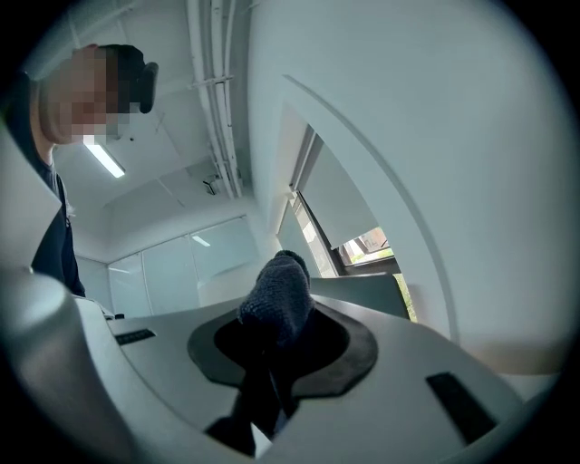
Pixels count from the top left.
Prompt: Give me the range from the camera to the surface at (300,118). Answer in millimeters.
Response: approx. 637 mm

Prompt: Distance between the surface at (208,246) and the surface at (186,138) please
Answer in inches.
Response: approx. 86.5 in

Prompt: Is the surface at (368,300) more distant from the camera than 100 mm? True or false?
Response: true

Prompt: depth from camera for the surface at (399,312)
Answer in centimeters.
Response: approx. 23.5 cm

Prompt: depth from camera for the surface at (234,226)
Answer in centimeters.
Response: approx. 275.8 cm

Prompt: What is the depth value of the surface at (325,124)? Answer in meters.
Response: approx. 0.393 m

